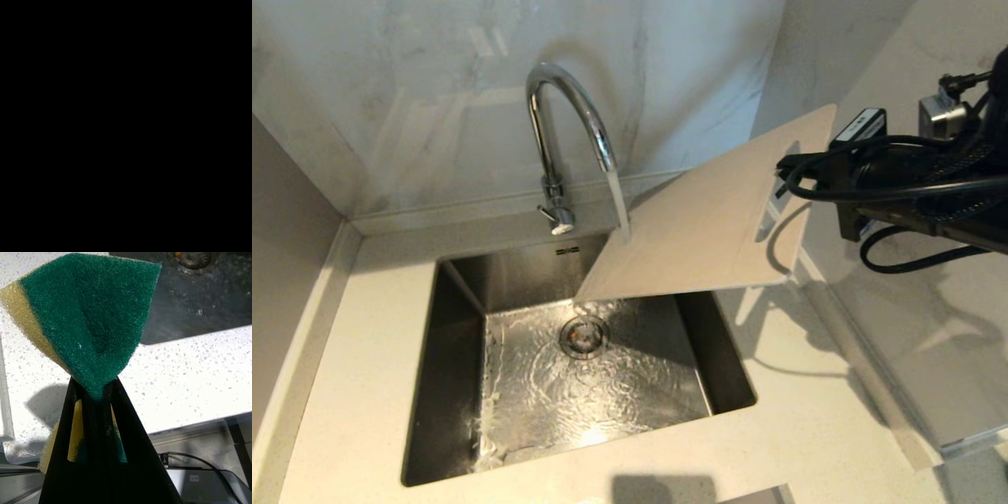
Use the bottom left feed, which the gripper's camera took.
what depth is the point at (18, 253) at
Use cm. Number only.

35.2

what depth is the point at (204, 256) at
Use cm. Number only.

72.1

what depth is the point at (246, 340) at
Use cm. Number only.

37.5

what depth is the point at (226, 304) at
Use cm. Number only.

67.9

